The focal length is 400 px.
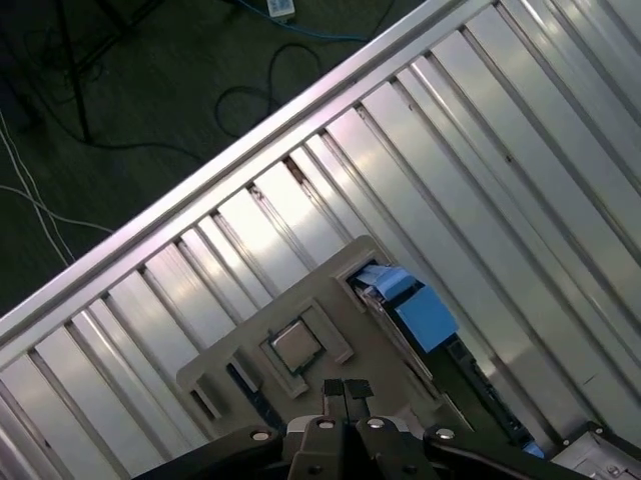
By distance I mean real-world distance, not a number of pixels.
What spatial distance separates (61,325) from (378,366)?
277 millimetres

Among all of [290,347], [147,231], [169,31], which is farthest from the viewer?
[169,31]

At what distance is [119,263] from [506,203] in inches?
13.64

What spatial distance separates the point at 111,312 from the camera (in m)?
0.347

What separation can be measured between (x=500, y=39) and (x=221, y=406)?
0.405 m

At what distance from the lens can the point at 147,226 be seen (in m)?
0.347

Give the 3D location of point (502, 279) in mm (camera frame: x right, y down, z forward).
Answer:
(163, 31, 351)

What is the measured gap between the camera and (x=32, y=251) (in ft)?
3.885

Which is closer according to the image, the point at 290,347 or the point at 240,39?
the point at 290,347

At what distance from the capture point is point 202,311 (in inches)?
13.64

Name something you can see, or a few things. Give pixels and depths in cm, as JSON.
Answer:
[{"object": "disk", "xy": [421, 315], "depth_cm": 19.0}]

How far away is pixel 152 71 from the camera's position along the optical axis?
1.189 m

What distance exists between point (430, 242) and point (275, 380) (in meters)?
0.179

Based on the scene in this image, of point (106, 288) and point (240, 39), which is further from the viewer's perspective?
point (240, 39)

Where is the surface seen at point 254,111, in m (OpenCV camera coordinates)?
(-0.191, -0.403, 1.200)

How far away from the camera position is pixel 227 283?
34.8 centimetres

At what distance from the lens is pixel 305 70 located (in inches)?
47.53

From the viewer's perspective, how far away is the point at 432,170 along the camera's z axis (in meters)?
0.354
